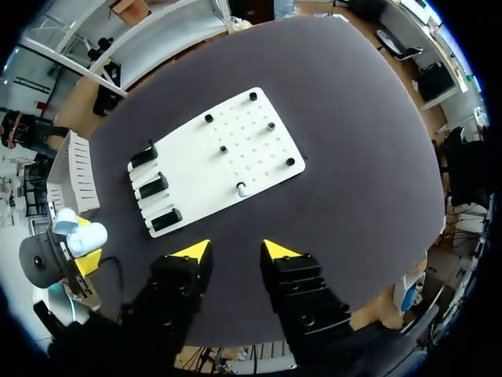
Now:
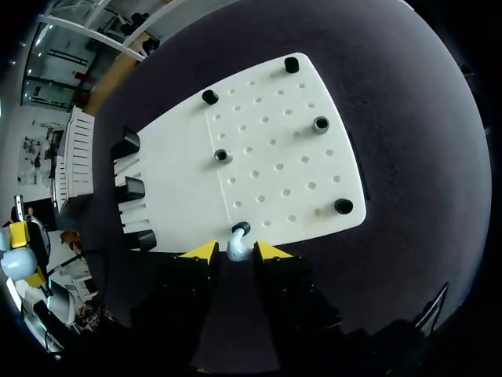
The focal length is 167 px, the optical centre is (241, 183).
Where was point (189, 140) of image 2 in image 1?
[198, 145]
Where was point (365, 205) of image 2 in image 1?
[304, 161]
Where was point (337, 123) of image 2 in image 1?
[280, 124]
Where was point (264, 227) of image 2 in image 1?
[252, 182]
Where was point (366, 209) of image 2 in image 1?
[305, 163]
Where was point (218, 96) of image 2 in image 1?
[213, 117]
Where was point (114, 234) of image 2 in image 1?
[131, 234]
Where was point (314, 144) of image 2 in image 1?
[269, 136]
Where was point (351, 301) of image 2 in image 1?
[318, 221]
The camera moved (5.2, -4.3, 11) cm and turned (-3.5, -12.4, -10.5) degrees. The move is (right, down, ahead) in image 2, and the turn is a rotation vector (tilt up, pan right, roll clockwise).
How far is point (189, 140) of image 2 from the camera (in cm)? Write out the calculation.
In image 1: (198, 145)
Lens distortion: small
Without the rotation = (198, 145) rotated by (3.5, 12.4, 10.5) degrees = (243, 131)
Parallax in x = 243 - 189 = 54 px
Pixels from centre = 243 - 241 = 2 px
Depth = (focal length * move right - pixels from centre * move ahead) / parallax = (167 * 5.2 - 2 * 11) / 54 = (868.4 - 22) / 54 = 846.4 / 54 = 15.7 cm
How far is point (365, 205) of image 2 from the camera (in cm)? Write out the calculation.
In image 1: (304, 161)
Lens distortion: too large to triangulate
Depth ≈ 10.5 cm
